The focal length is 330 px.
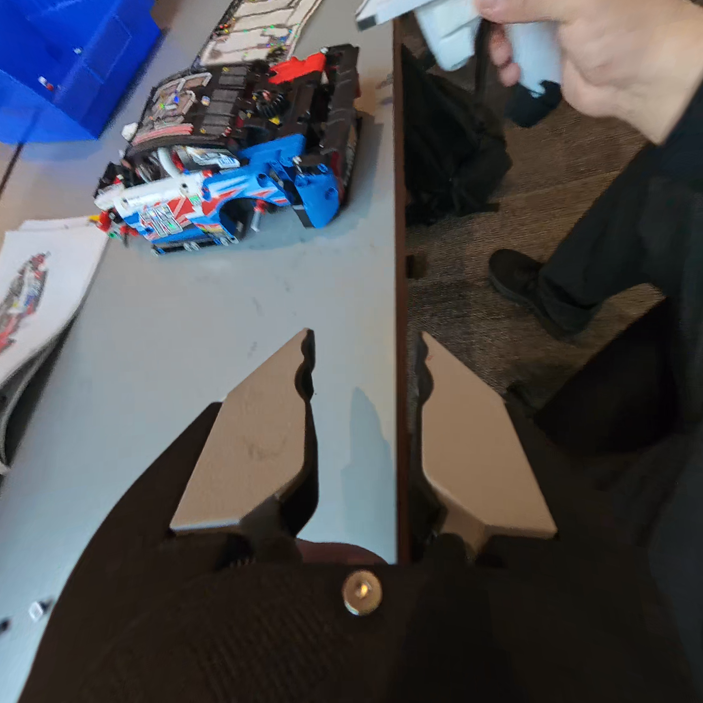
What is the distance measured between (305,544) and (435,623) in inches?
5.52

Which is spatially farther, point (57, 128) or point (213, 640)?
point (57, 128)

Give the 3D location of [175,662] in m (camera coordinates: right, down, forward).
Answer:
(-0.023, 0.041, 0.042)

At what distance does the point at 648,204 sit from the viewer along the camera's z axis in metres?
0.319

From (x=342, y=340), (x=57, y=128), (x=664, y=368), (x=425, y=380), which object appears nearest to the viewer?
(x=425, y=380)

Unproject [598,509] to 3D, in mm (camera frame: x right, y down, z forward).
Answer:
(50, 32, 62)

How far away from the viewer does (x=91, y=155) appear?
0.439m

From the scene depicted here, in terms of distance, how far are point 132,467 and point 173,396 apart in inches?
2.24

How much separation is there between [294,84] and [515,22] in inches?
5.78

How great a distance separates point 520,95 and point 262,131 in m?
0.205

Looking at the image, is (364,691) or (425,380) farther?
(425,380)

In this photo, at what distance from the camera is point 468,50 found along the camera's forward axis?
9.21 inches

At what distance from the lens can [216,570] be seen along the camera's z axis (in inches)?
2.19

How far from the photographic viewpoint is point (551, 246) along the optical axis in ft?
2.825

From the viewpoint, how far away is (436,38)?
0.232 m

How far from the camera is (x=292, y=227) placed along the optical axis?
26.3cm

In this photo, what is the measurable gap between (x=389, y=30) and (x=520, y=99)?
0.442 ft

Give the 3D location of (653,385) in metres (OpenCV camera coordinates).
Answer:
(0.290, 0.034, 0.298)

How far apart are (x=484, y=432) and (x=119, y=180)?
361 mm

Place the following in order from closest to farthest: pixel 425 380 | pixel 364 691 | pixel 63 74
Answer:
1. pixel 364 691
2. pixel 425 380
3. pixel 63 74

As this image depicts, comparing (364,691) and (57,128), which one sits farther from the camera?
(57,128)

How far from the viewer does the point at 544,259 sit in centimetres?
85.5

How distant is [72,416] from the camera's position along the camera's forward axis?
0.284 metres
